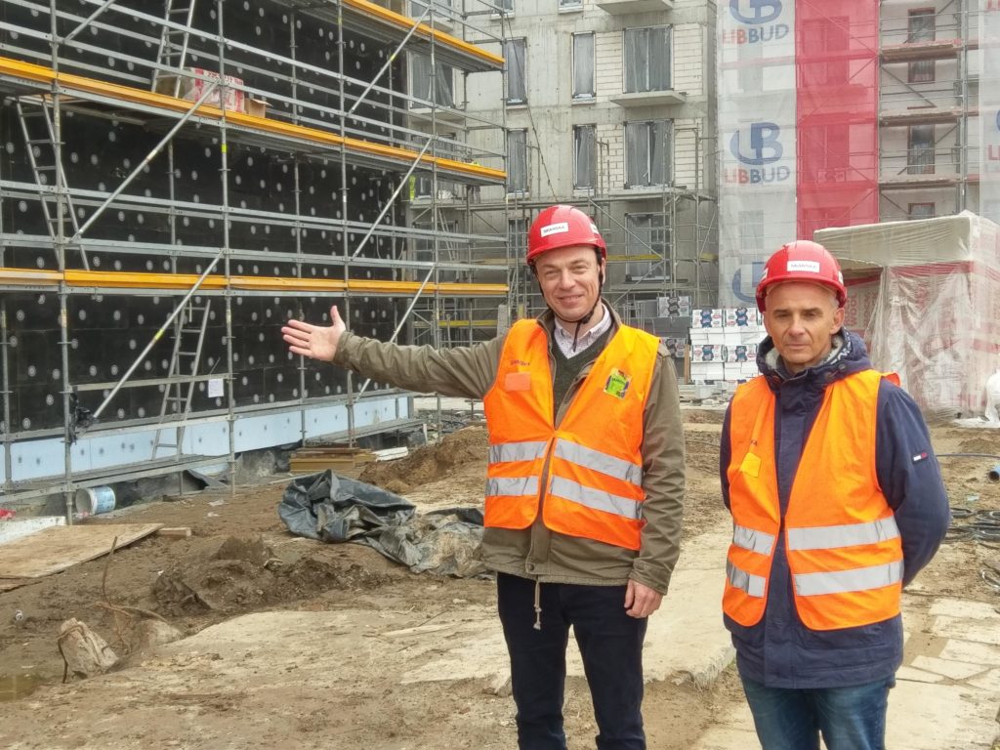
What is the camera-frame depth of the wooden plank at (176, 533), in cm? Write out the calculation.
Edge pixels: (156, 532), (192, 532)
Real size parallel to the image plane: about 33.6 cm
Size in the image = 192 - 156 = 36 px
Focal length: about 750 px
Depth = focal length * real size / size in the image = 750 * 33.6 / 36 = 700.0 cm
